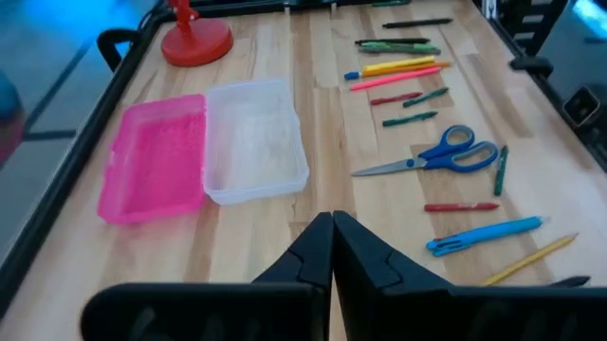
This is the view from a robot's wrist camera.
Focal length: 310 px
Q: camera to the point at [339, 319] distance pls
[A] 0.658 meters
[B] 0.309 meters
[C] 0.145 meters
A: [B]
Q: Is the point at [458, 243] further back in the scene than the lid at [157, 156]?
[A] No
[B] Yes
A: [A]
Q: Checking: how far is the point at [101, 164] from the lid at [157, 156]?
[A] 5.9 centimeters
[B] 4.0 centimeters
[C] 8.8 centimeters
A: [C]
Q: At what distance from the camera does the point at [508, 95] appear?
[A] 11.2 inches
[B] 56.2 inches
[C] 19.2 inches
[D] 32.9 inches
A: [C]
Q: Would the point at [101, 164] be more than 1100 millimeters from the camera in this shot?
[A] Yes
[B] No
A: [B]
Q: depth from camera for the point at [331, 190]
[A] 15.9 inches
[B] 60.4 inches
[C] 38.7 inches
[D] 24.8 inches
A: [A]
